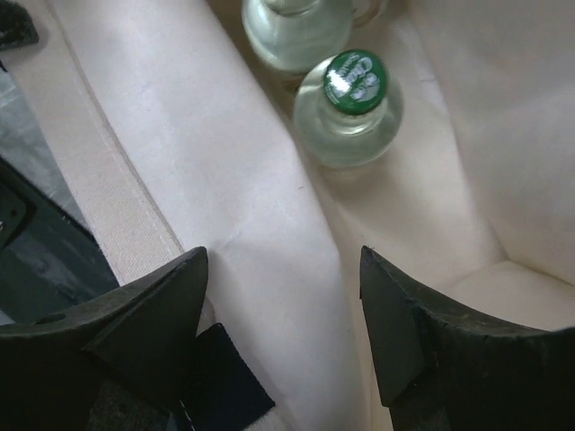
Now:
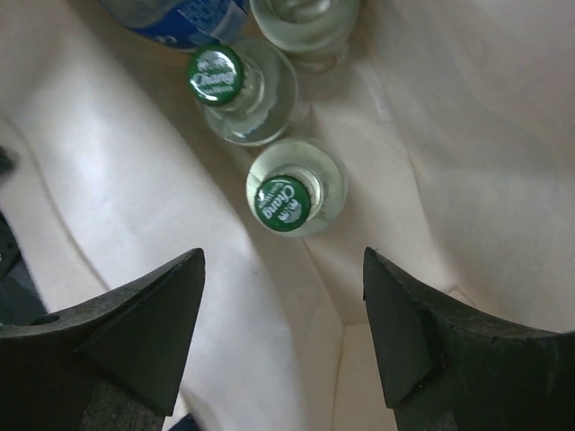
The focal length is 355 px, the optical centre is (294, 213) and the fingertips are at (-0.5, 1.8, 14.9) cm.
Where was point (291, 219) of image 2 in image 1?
[367, 97]
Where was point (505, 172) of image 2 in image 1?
out of view
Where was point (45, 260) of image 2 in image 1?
[74, 147]
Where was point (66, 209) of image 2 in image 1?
[101, 93]
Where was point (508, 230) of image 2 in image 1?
out of view
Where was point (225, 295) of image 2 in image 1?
[267, 209]
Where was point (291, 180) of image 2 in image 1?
[367, 51]
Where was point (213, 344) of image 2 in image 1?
[251, 259]
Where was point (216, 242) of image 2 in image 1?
[261, 151]
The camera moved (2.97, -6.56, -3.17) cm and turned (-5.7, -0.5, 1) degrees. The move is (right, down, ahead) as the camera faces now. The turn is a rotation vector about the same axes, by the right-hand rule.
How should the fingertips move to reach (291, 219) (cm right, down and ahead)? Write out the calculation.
Match in image 1: (367, 97)
Lens distortion: small
Without the rotation = (367, 97) rotated by (5.7, 0.5, -1) degrees = (371, 55)
Parallax in y = 55 - 219 = -164 px
Pixels from centre = 55 - 213 = -158 px
Depth = (focal length × move down - pixels from centre × move ahead) / parallax = (355 × (-6.56) - (-158) × (-3.17)) / (-164) = (-2328.8 - 500.86) / (-164) = -2829.66 / (-164) = 17.3 cm
Right of the camera = (x - centre x) × depth / focal length = (291 - 294) × 17.3 / 355 = -0.1 cm
Down from the camera = (y - centre y) × depth / focal length = (219 - 213) × 17.3 / 355 = 0.3 cm
From the fingertips = (right, down, depth) - fingertips = (-0.1, 0.3, 17.3) - (-0.5, 1.8, 14.9) = (0.4, -1.5, 2.4) cm
Is that point where the fingertips would close? no
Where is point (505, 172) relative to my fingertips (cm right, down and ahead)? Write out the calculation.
Match in image 1: out of view, so can't triangulate
Depth by eye ≈ 19.6 cm
Right of the camera ≈ 11.8 cm
Down from the camera ≈ -2.3 cm
From the fingertips = (right, down, depth) - fingertips = (11.8, -2.3, 19.6) - (-0.5, 1.8, 14.9) = (12.3, -4.1, 4.7) cm
Is that point where the fingertips would close? no
